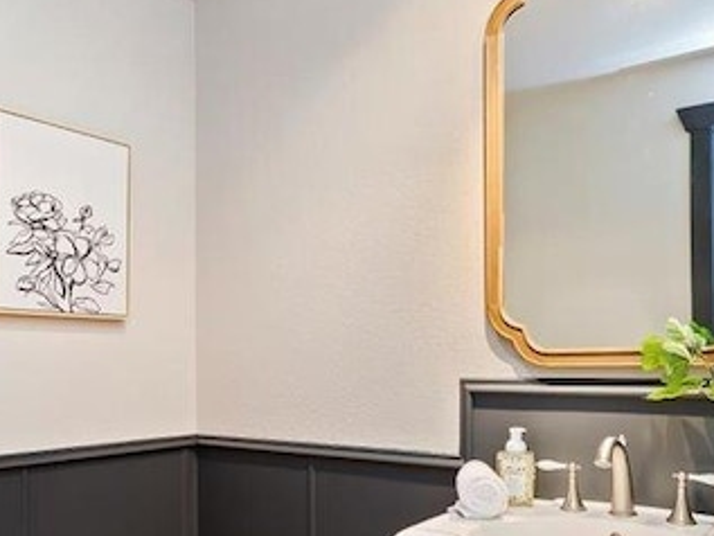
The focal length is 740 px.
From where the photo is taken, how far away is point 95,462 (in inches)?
83.3

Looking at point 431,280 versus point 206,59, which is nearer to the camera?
point 431,280

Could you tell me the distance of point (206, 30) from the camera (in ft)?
8.49

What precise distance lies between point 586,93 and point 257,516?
59.2 inches

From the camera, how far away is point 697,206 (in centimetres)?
159

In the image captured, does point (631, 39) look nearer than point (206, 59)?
Yes

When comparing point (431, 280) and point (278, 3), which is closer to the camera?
point (431, 280)

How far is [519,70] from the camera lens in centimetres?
187

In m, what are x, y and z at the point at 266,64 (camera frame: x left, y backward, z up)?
(0.28, -2.40, 0.62)

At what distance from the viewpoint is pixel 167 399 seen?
2381 millimetres

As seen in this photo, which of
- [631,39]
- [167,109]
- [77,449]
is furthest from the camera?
[167,109]

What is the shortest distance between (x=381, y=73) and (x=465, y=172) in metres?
0.40

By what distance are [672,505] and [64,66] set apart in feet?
6.43

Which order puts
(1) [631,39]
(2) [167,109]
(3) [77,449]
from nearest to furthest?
(1) [631,39]
(3) [77,449]
(2) [167,109]

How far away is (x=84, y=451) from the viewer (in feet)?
6.85

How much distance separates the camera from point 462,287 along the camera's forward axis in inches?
74.6

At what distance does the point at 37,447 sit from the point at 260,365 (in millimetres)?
684

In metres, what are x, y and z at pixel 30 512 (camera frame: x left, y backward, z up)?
(0.89, -1.94, -0.67)

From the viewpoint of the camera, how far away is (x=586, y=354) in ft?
5.51

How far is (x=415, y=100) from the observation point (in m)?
2.04

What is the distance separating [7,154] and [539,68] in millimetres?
1370

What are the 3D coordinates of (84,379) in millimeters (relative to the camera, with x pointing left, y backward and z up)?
(801, -2141, -330)

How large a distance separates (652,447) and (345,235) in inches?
39.2
